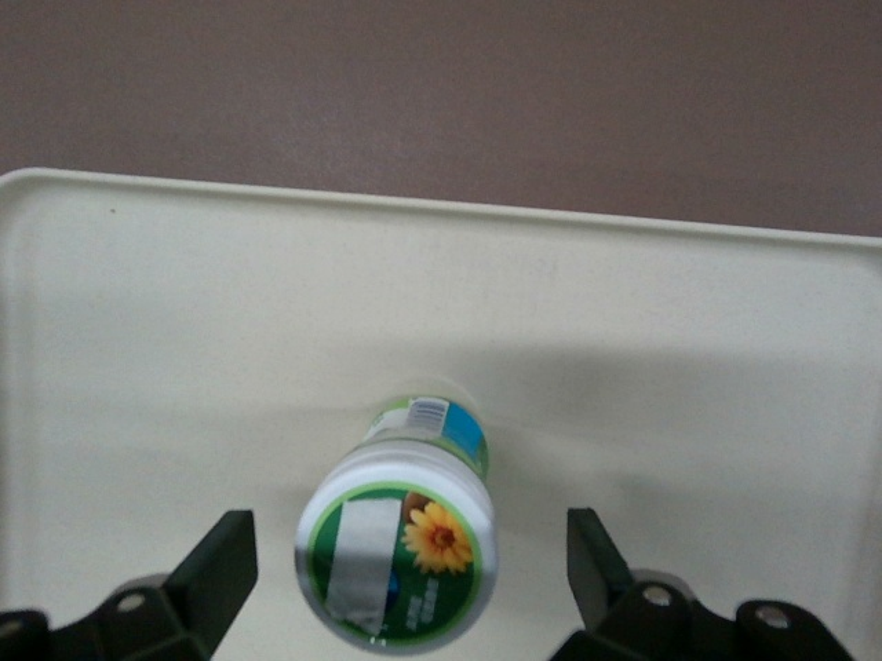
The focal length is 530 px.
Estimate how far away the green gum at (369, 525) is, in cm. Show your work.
True size ≈ 5.4 cm
Opposite edges: (298, 525), (495, 525)
Size in the image = 495 - 298 = 197 px
Distance = focal length * true size / size in the image = 530 * 5.4 / 197 = 14.5 cm
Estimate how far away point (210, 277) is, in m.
0.22
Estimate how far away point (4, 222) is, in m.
0.22
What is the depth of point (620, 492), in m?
0.22
